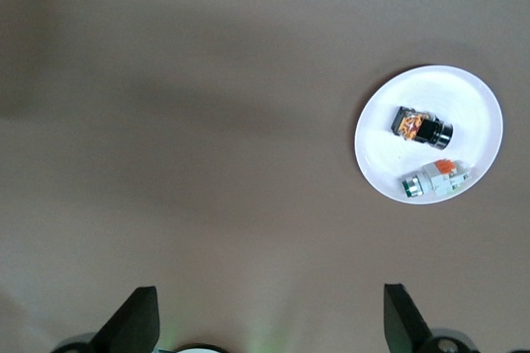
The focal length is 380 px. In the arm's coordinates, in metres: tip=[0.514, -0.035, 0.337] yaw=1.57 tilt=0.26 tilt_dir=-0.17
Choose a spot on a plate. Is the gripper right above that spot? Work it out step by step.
Plate: pixel (446, 91)
Where the gripper would land: (295, 101)
Gap right in the picture ≈ 0.185 m
Gap up in the picture ≈ 0.013 m
Picture right, in the arm's axes = (cos(yaw), sin(yaw)) = (cos(1.57), sin(1.57)) = (0.001, 1.000)
Picture up, in the arm's axes = (-sin(yaw), cos(yaw)) = (-1.000, 0.001)
Move = gap right × picture right + gap up × picture up = 0.185 × (0.001, 1.000) + 0.013 × (-1.000, 0.001) = (-0.013, 0.185) m
New position = tip + move = (0.514, -0.035) + (-0.013, 0.185) = (0.501, 0.150) m
Distance to move = √((-0.013)² + 0.185²) = 0.185 m
Lined up (within 0.02 m)? 0.185 ≥ 0.02, so no
